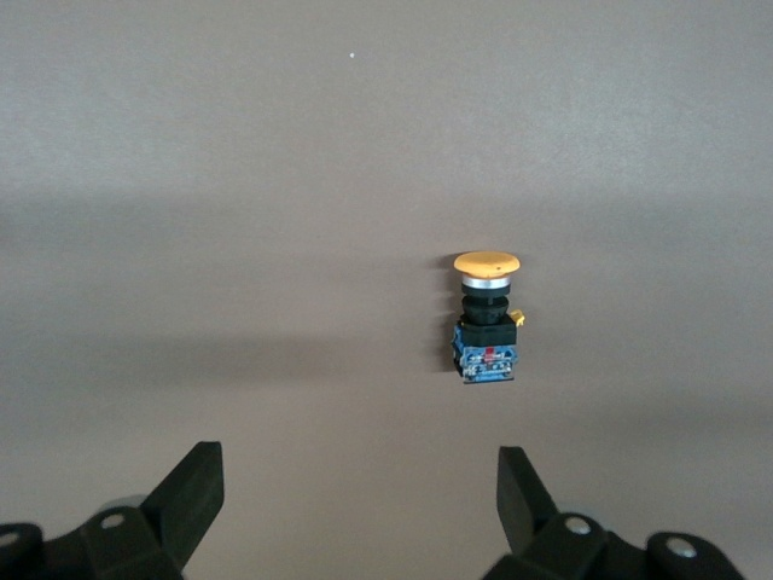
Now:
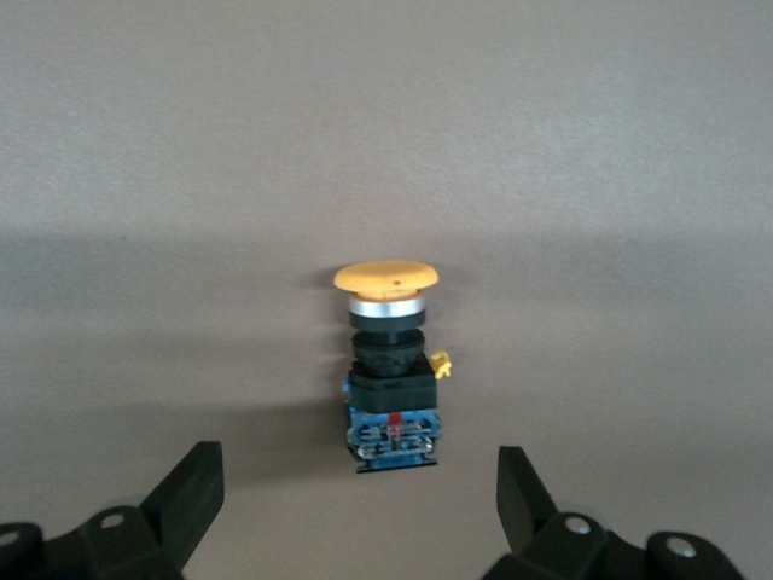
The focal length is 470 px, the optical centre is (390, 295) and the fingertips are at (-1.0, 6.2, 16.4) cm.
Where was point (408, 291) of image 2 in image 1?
[503, 273]
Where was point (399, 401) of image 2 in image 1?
[492, 340]
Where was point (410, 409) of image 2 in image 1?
[499, 344]
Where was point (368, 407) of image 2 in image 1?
[474, 343]
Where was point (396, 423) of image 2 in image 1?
[490, 353]
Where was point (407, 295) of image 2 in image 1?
[502, 275]
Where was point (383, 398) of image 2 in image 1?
[483, 337]
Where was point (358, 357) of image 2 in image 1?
[466, 311]
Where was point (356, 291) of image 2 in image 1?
[469, 272]
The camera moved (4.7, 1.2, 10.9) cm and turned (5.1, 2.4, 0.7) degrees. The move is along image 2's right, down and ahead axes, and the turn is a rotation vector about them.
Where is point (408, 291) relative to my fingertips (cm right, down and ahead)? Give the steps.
Match in image 1: (503, 273)
Lens distortion: small
Without the rotation = (503, 273) rotated by (-5.1, -2.4, -0.7) degrees = (482, 314)
Disparity in x = 482 - 408 = 74 px
Pixels from centre = 482 - 390 = 92 px
Depth = (focal length × move right - pixels from centre × move ahead) / disparity = (470 × 4.7 - 92 × 10.9) / 74 = (2209 - 1002.8) / 74 = 1206.2 / 74 = 16.3 cm
Right of the camera = (x - centre x) × depth / focal length = (408 - 390) × 16.3 / 470 = 0.6 cm
Down from the camera = (y - centre y) × depth / focal length = (291 - 295) × 16.3 / 470 = -0.1 cm
Offset = (right, down, depth) - fingertips = (0.6, -0.1, 16.3) - (-1.0, 6.2, 16.4) = (1.6, -6.3, -0.1) cm
Between the fingers? no
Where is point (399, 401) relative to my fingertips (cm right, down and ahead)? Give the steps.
Match in image 1: (492, 340)
Lens distortion: small
Without the rotation = (492, 340) rotated by (-5.1, -2.4, -0.7) degrees = (473, 381)
Disparity in x = 473 - 399 = 74 px
Pixels from centre = 473 - 390 = 83 px
Depth = (focal length × move right - pixels from centre × move ahead) / disparity = (470 × 4.7 - 83 × 10.9) / 74 = (2209 - 904.7) / 74 = 1304.3 / 74 = 17.6 cm
Right of the camera = (x - centre x) × depth / focal length = (399 - 390) × 17.6 / 470 = 0.3 cm
Down from the camera = (y - centre y) × depth / focal length = (401 - 295) × 17.6 / 470 = 4.0 cm
Offset = (right, down, depth) - fingertips = (0.3, 4.0, 17.6) - (-1.0, 6.2, 16.4) = (1.3, -2.2, 1.2) cm
Between the fingers? no
